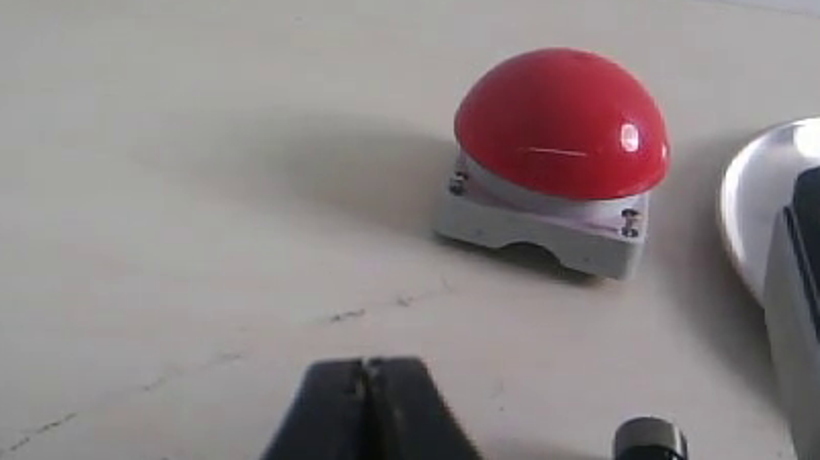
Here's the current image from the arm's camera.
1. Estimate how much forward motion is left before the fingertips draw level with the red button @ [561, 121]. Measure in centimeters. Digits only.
28.9
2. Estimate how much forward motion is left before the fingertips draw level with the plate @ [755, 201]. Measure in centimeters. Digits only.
34.3
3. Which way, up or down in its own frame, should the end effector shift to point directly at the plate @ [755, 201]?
down
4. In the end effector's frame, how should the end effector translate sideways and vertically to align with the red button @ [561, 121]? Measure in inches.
right by 3.3; down by 2.2
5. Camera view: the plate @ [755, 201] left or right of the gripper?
right
